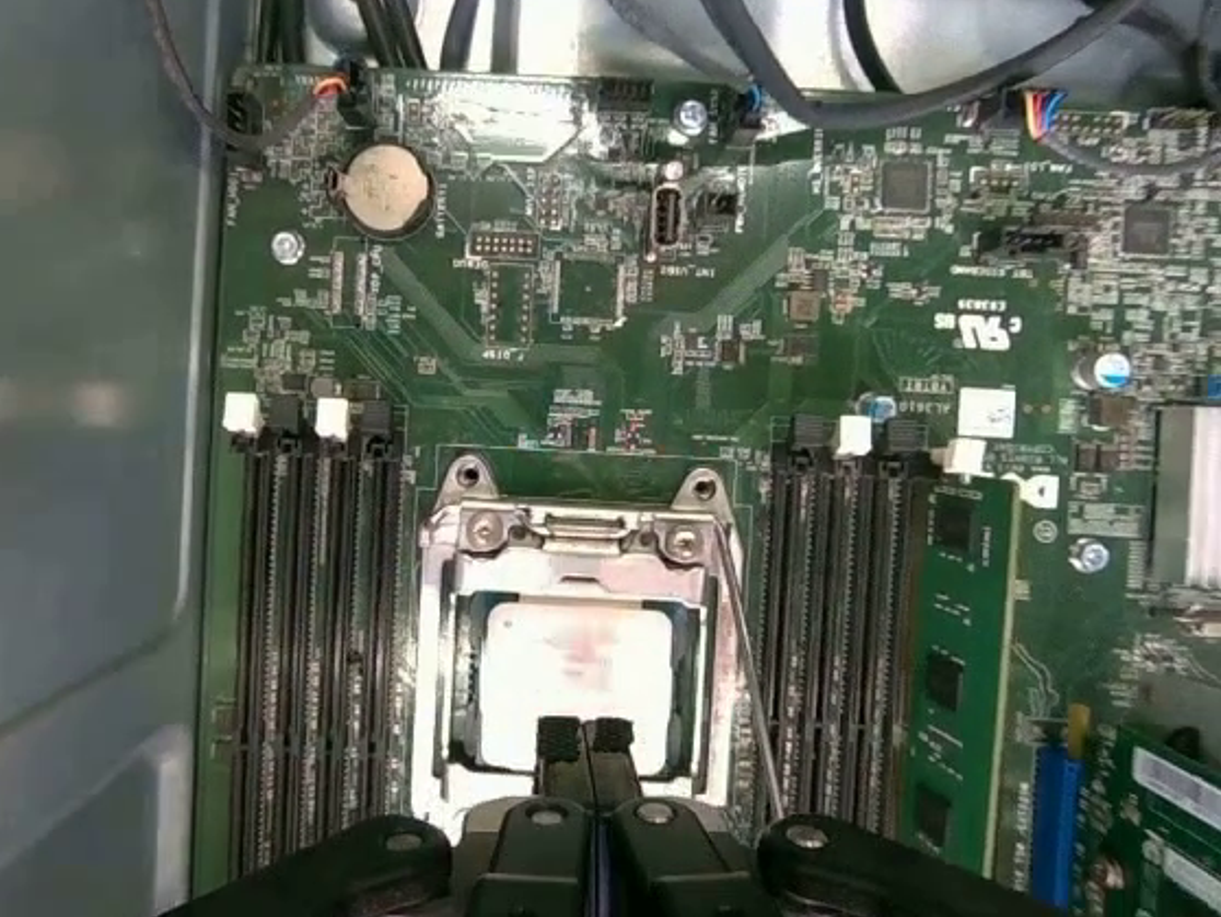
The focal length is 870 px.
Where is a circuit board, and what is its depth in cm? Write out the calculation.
Pixel: (626, 294)
Edge pixels: (213, 481), (1154, 481)
Span in pixels = 1154 − 213 = 941 px
True span ≈ 22.4 cm
Depth = focal length × true span / span in pixels = 870 × 22.4 / 941 = 20.7 cm
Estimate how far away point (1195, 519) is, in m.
0.196
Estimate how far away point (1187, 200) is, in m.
0.204
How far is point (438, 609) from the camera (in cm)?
20.6
